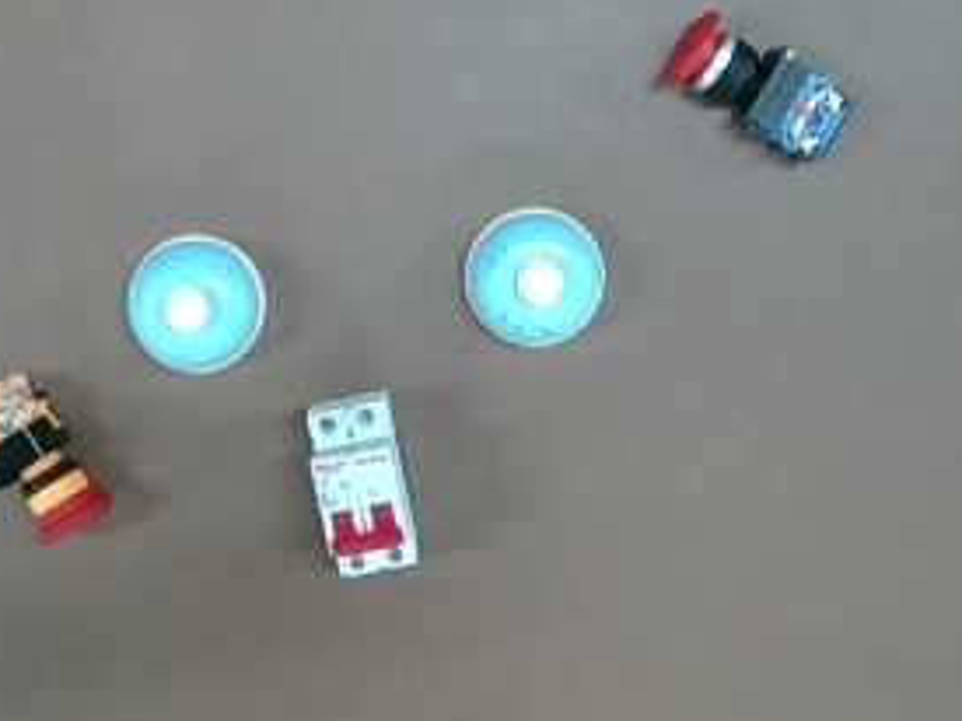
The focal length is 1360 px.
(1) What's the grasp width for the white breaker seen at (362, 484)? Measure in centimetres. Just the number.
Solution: 4.2
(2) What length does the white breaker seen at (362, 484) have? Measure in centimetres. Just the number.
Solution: 7.7
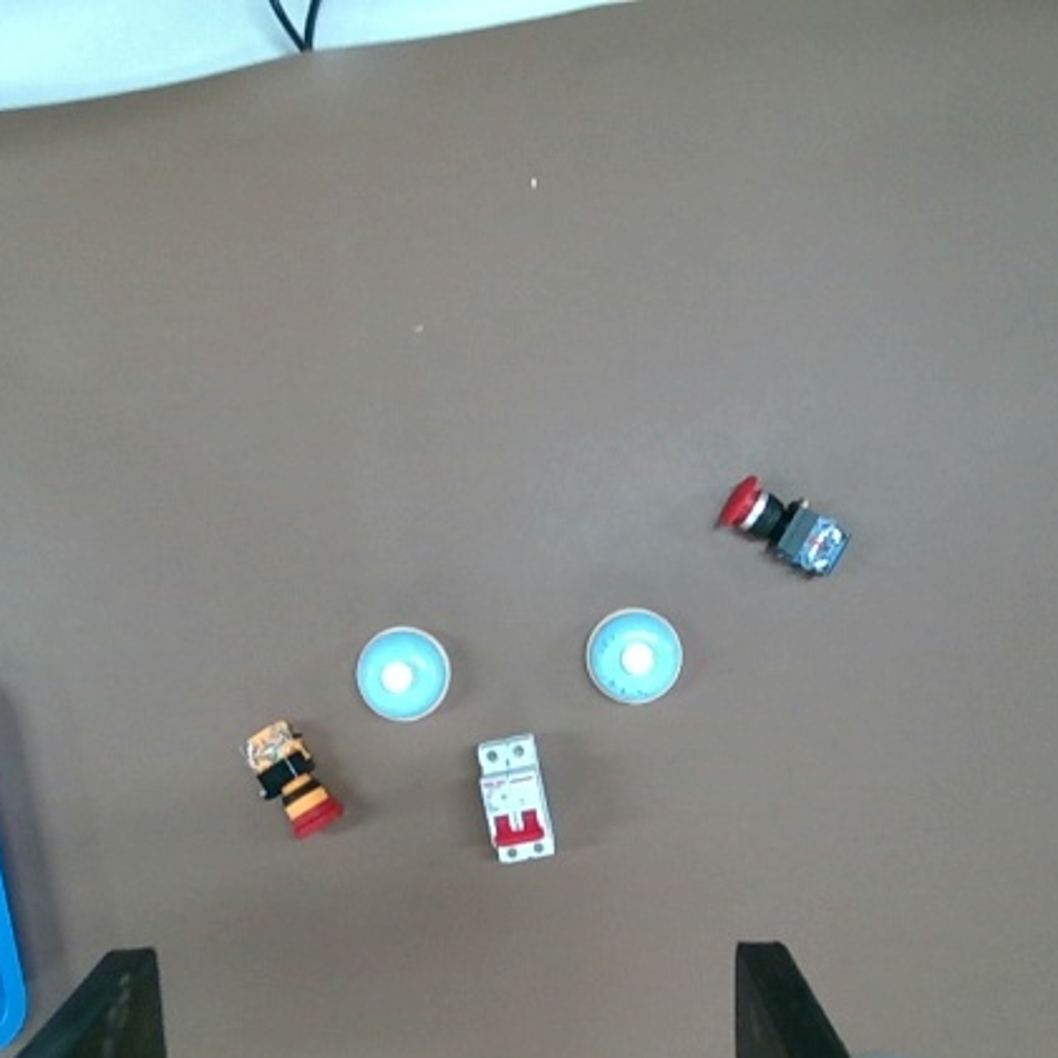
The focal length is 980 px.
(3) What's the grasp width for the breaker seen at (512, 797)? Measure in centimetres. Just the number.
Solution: 4.0
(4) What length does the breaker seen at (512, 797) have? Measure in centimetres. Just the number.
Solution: 7.8
